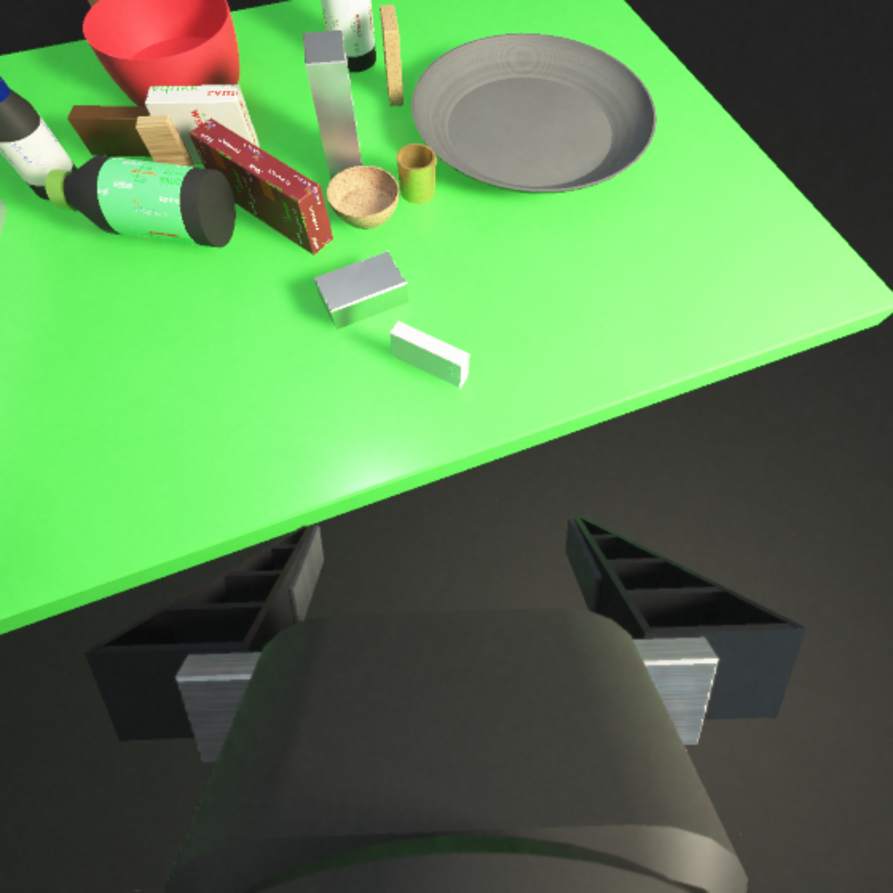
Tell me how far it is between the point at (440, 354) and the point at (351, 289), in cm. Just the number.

9.4

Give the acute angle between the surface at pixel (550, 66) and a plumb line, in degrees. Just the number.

60

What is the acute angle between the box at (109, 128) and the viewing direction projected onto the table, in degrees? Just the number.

89

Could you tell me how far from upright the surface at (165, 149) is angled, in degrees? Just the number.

0

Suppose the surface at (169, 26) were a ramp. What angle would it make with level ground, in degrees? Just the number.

77

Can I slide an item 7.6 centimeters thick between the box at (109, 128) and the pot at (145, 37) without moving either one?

no

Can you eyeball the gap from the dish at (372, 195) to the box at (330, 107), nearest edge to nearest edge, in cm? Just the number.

0.6

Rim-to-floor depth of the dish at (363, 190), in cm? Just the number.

1.6

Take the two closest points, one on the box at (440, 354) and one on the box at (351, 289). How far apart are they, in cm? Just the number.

3.5

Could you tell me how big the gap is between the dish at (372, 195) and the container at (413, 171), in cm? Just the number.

0.5

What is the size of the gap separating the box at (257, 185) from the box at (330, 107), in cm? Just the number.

4.6

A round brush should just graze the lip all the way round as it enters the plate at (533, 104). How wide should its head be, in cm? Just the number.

22.1

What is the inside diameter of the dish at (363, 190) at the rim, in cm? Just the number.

5.9

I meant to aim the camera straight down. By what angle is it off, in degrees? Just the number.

24

